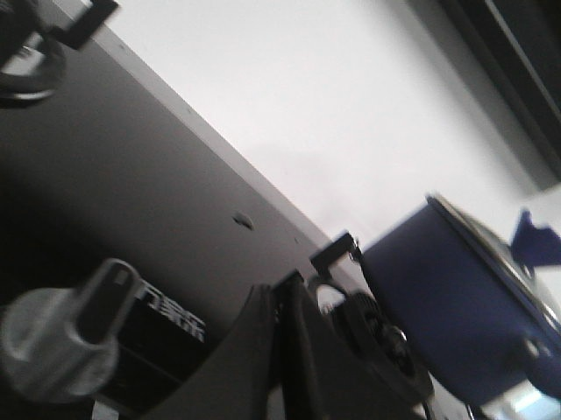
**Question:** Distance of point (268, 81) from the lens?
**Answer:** about 54.0 cm

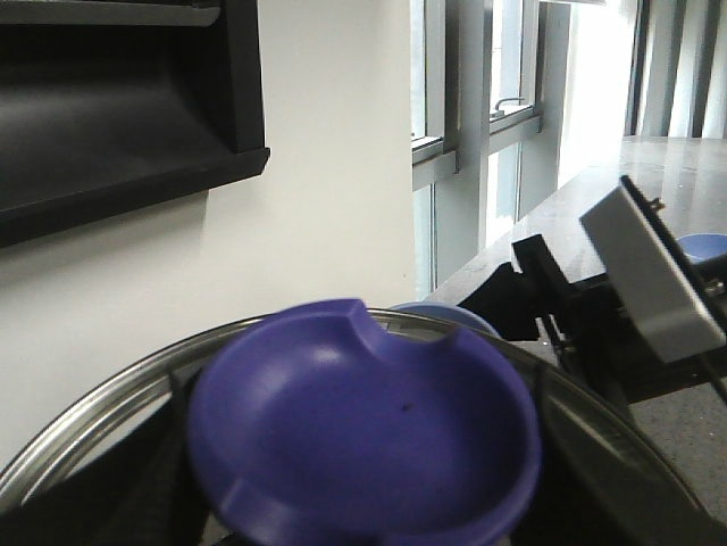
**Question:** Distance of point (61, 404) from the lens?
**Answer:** about 41.4 cm

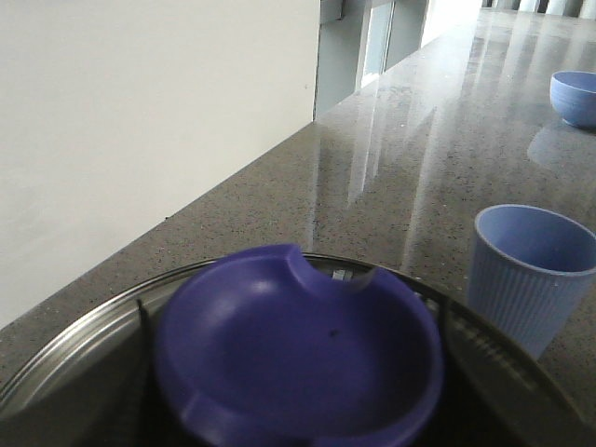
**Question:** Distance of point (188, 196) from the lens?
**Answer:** about 51.8 cm

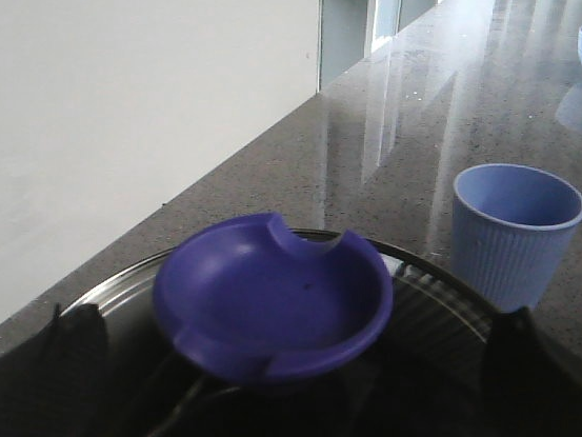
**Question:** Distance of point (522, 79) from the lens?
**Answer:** about 82.4 cm

